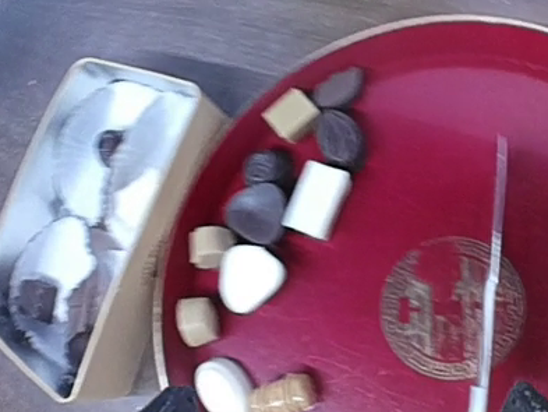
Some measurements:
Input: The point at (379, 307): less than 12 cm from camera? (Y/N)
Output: N.
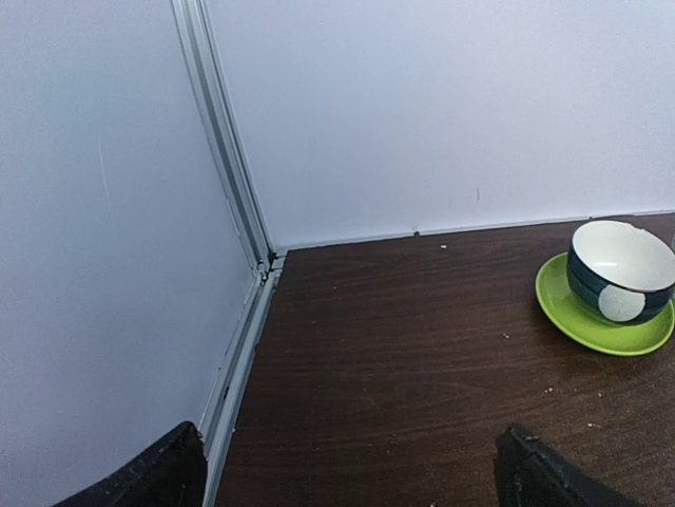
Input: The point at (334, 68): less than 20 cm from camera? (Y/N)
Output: N.
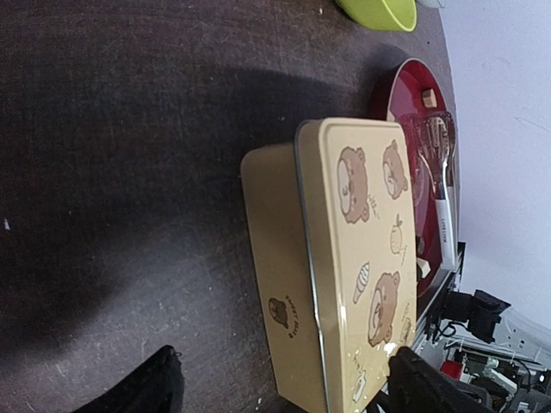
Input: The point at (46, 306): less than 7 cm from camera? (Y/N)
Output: N.
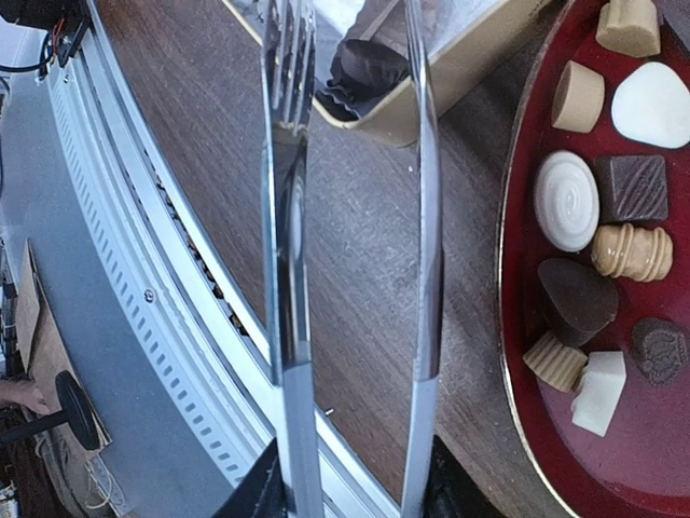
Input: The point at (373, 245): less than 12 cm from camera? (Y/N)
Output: N.
